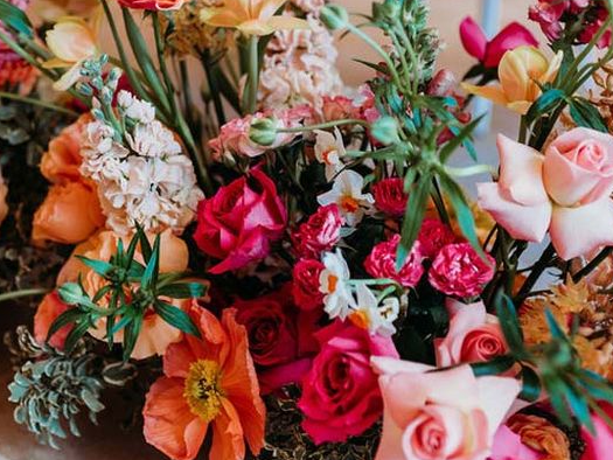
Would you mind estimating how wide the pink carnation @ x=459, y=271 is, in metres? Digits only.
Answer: 0.04
